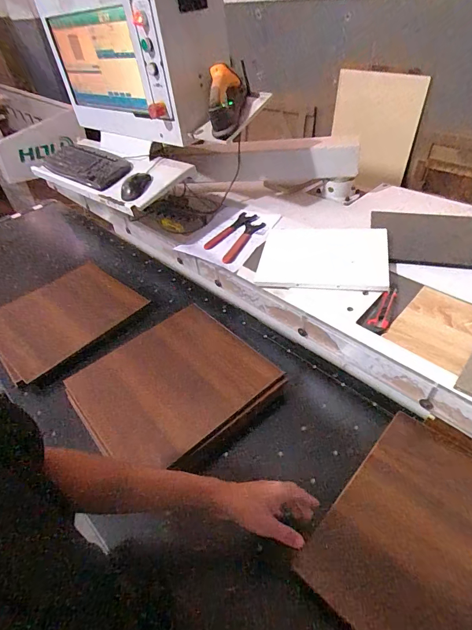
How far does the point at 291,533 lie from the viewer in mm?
542

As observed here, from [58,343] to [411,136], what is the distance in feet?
6.819

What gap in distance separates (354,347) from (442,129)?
1.665 meters

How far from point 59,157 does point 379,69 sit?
5.872 ft

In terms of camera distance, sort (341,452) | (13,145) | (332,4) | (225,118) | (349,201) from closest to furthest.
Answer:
1. (341,452)
2. (225,118)
3. (349,201)
4. (332,4)
5. (13,145)

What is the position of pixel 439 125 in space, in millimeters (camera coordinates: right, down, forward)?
(1032, -956, 1830)

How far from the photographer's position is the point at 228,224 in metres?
1.136

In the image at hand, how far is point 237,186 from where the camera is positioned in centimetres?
124.3

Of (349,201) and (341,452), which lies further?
(349,201)

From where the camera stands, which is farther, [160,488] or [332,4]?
[332,4]

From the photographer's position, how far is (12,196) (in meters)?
2.267

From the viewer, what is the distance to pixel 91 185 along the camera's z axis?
1021 mm

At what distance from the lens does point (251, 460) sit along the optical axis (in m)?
0.718

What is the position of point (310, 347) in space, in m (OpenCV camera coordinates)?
(0.182, 0.078, 0.880)

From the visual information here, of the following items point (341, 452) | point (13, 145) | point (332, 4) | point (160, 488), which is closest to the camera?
point (160, 488)

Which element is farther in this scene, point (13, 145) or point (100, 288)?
point (13, 145)

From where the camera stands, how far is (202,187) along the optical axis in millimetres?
1254

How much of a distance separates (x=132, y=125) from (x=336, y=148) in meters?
0.615

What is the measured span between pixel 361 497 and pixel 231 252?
676 millimetres

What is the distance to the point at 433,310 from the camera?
80.5cm

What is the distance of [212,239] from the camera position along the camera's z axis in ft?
3.574

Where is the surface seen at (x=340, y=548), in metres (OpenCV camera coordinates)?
(0.165, 0.368, 0.571)

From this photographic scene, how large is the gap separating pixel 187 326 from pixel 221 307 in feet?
0.636
